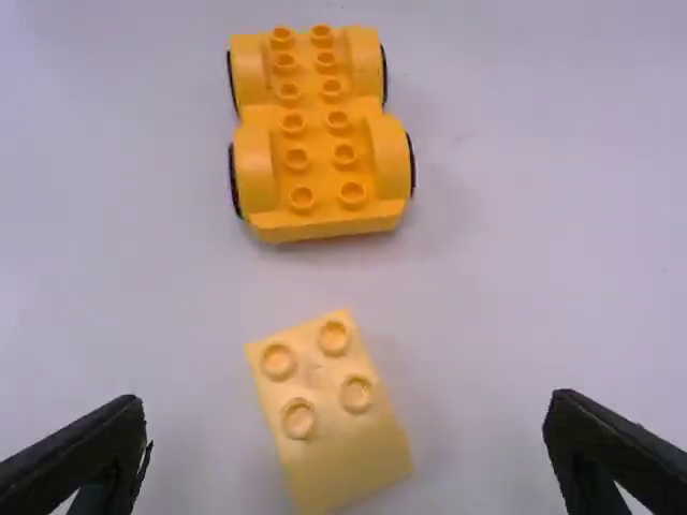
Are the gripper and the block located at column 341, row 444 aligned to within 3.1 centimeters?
Yep.
